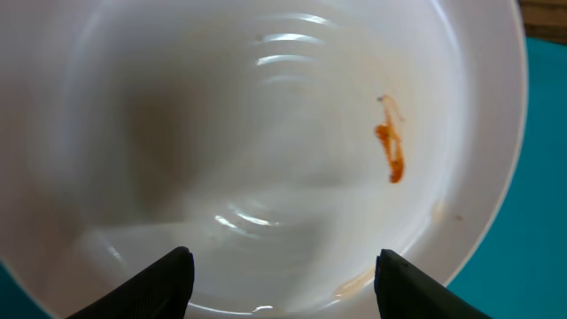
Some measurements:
Q: Which one's nearer, the point at (60, 112) or the point at (346, 161)?
A: point at (60, 112)
Q: depth from camera for the point at (205, 162)
(Unit: mm) Number only.
A: 112
Q: Measure how far the point at (60, 112) and the point at (373, 12) are from each other. (Unit: mm) Number only.
A: 111
Q: Order the point at (373, 12) and the point at (298, 283) by distance to the camera: which is closest?
A: point at (373, 12)
Q: Quick sanity check: the point at (501, 209) more than 100 mm out from the camera?
A: yes
Q: Say the depth of the point at (106, 142). (Unit: mm) Number only.
A: 98
